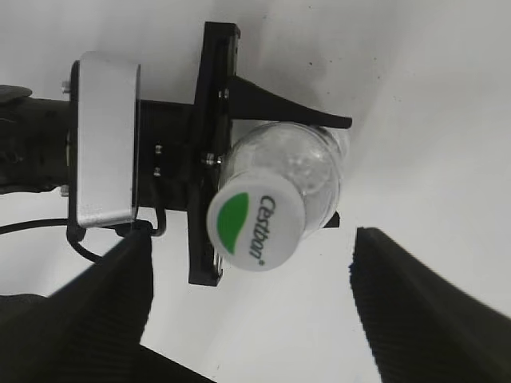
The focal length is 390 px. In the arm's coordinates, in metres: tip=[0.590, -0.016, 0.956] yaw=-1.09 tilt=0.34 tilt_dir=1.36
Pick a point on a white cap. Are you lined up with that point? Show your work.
White cap: pixel (256, 215)
Where the gripper would land: (255, 255)
Offset right in the picture: about 0.000 m
Offset up in the picture: about 0.013 m
Picture right, in the arm's axes = (cos(yaw), sin(yaw)) = (cos(-1.09), sin(-1.09)) = (0.462, -0.887)
Picture up, in the arm's axes = (-sin(yaw), cos(yaw)) = (0.887, 0.462)
Move = offset right * picture right + offset up * picture up = 0.000 * (0.462, -0.887) + 0.013 * (0.887, 0.462) = (0.012, 0.006) m
Goal = tip + move = (0.590, -0.016) + (0.012, 0.006) = (0.602, -0.010) m
Distance to move = sqrt(0.012^2 + 0.006^2) = 0.013 m
Lined up (within 0.02 m)? 0.013 < 0.02, so yes
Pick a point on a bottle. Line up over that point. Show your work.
Bottle: pixel (277, 215)
Where the gripper would land: (255, 255)
Offset right in the picture: about 0.006 m
Offset up in the picture: about 0.012 m
Picture right, in the arm's axes = (cos(yaw), sin(yaw)) = (cos(-1.09), sin(-1.09)) = (0.462, -0.887)
Picture up, in the arm's axes = (-sin(yaw), cos(yaw)) = (0.887, 0.462)
Move = offset right * picture right + offset up * picture up = 0.006 * (0.462, -0.887) + 0.012 * (0.887, 0.462) = (0.013, 0.000) m
Goal = tip + move = (0.590, -0.016) + (0.013, 0.000) = (0.603, -0.016) m
Distance to move = sqrt(0.013^2 + 0.000^2) = 0.013 m
Lined up before the move (within 0.02 m)? 0.013 < 0.02, so yes
